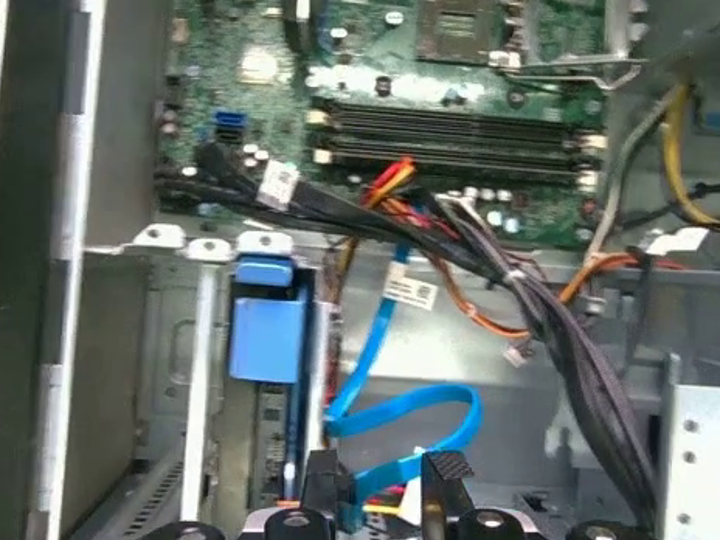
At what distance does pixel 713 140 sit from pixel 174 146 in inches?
12.14

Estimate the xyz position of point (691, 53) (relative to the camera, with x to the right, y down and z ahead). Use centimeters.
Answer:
(15.8, -10.4, 29.2)

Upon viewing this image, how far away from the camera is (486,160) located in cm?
32.7

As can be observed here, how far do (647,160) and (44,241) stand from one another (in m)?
0.318

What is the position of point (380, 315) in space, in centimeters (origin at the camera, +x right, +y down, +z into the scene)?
(1.0, 2.2, 30.4)

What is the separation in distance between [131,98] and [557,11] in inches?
9.34

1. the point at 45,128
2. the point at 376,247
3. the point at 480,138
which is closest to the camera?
the point at 45,128

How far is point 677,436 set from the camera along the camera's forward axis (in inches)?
7.97

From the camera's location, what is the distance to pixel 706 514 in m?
0.203

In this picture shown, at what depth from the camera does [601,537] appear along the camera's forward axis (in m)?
0.110

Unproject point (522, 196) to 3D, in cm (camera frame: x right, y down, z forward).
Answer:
(8.9, -4.1, 33.8)

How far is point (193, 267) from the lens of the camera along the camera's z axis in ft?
1.143

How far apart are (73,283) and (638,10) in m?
0.303

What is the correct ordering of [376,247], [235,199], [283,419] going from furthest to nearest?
[376,247], [235,199], [283,419]

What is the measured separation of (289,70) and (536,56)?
136 millimetres

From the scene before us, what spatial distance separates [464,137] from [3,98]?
0.735ft

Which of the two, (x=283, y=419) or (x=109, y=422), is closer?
(x=283, y=419)

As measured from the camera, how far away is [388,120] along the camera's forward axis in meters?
0.329

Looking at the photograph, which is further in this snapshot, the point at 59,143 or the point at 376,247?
the point at 376,247

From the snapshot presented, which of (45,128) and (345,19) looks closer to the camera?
(45,128)

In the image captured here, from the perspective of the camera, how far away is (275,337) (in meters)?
0.199

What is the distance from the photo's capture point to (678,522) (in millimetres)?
204

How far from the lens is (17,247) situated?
0.580ft
